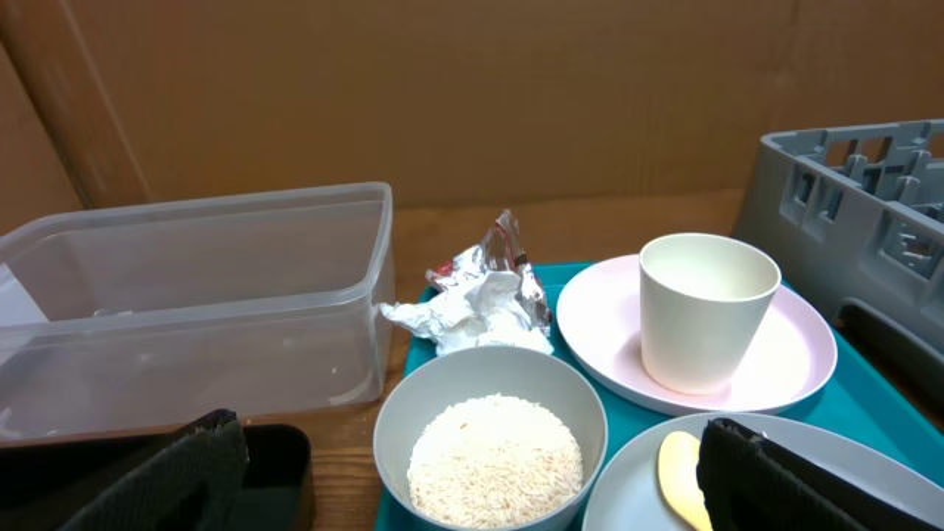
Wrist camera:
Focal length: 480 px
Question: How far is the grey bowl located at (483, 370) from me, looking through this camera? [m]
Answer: 0.302 m

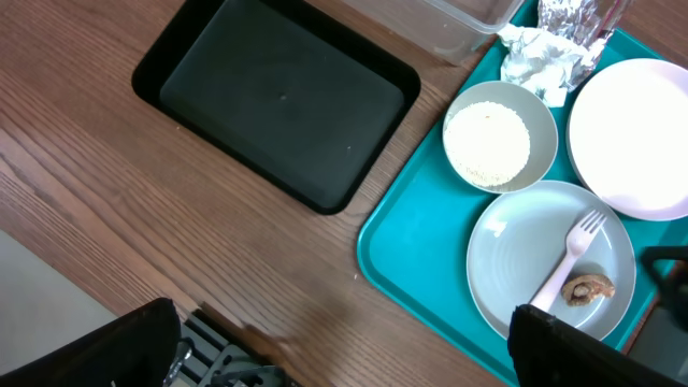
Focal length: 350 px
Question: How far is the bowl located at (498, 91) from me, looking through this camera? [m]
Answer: 0.380 m

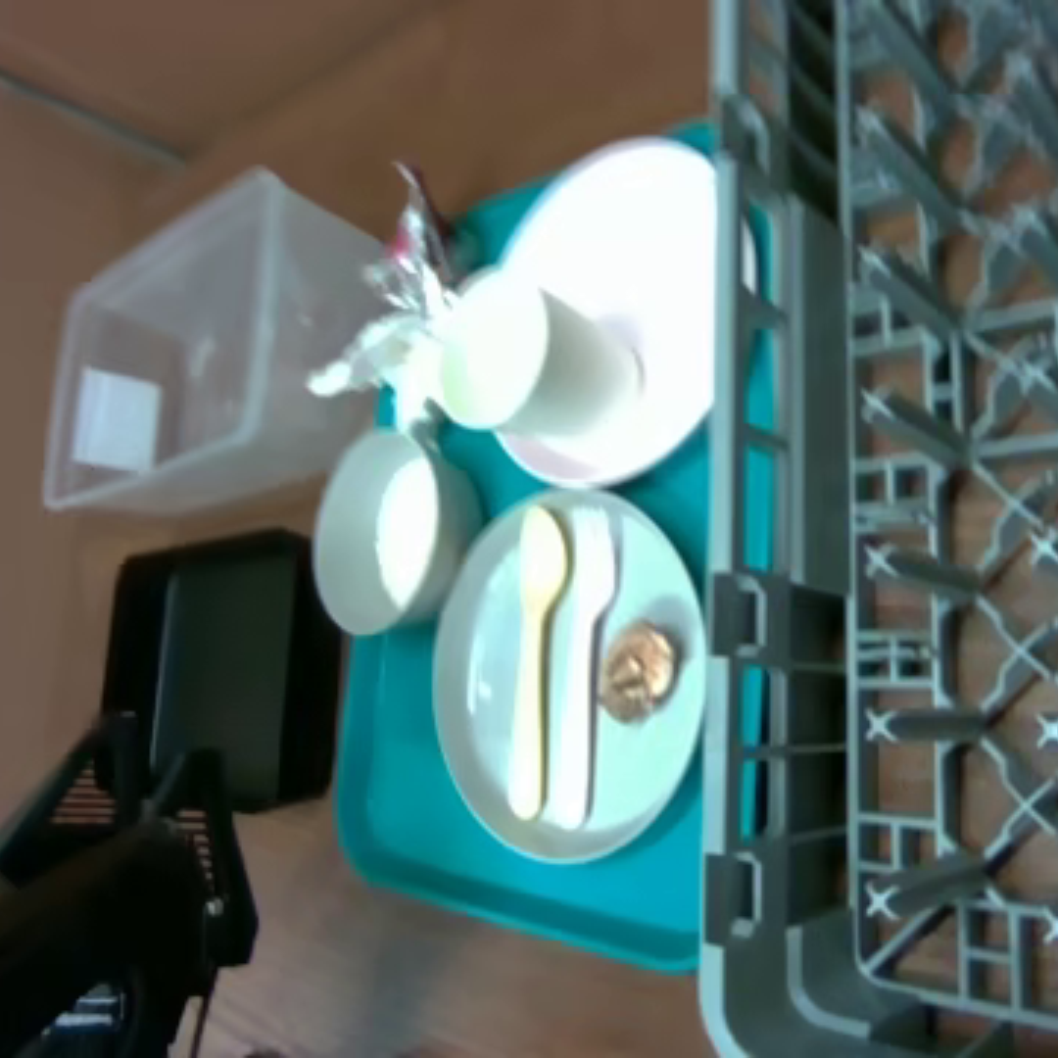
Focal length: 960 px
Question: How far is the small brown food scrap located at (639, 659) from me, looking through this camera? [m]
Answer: 0.454 m

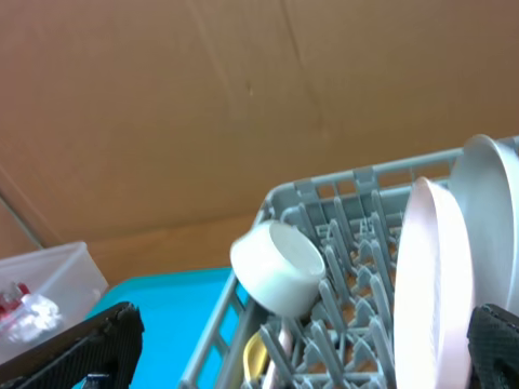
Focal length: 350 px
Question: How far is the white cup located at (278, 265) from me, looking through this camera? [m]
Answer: 0.359 m

